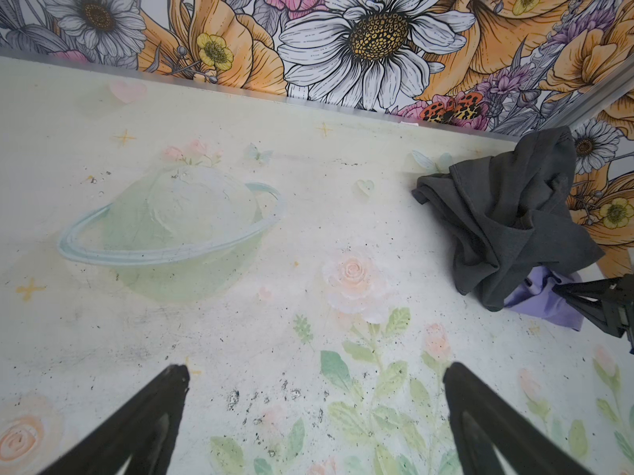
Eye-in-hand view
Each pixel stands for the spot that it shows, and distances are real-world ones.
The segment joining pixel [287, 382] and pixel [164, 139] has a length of 37.3 centimeters.
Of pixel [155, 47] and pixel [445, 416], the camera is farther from pixel [155, 47].
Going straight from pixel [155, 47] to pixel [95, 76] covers 10.3 centimeters.
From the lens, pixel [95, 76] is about 42.2 centimeters away.
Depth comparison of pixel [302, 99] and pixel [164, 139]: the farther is pixel [302, 99].
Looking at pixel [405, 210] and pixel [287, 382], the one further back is pixel [405, 210].
